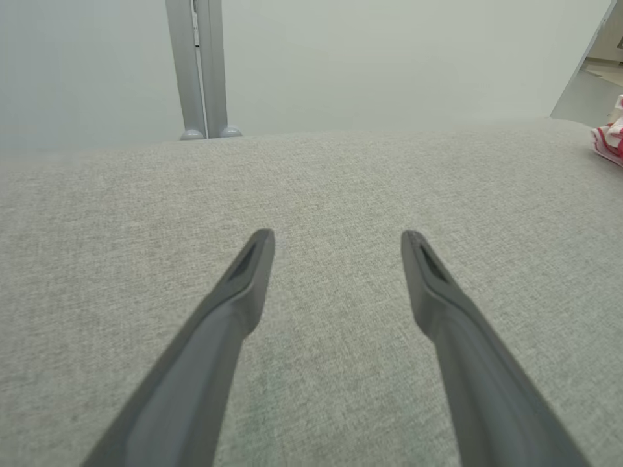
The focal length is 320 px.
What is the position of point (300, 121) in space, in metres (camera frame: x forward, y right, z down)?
(0.629, -0.021, -0.226)

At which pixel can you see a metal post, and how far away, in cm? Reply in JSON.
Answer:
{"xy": [207, 65], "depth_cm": 50.7}

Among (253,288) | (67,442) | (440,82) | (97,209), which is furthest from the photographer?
(440,82)

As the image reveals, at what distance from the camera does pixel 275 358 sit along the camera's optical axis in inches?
5.21

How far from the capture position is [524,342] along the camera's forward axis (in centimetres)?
14.8

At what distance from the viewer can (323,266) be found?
0.562ft

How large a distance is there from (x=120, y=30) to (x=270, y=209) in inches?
16.98

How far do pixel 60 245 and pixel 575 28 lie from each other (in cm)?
109.6

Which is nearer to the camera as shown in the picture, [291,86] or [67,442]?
[67,442]

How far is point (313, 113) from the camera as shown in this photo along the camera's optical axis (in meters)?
0.63

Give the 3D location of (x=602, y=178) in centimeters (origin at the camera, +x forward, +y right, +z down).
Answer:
(30.2, 30.0, -5.7)

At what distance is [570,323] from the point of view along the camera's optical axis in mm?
159

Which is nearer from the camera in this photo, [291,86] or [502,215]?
[502,215]

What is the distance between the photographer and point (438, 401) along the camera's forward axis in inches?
4.93

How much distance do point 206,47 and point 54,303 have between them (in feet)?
1.57

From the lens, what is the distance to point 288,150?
281 mm

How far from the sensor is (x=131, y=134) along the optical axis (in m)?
0.53

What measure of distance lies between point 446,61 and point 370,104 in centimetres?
19.3
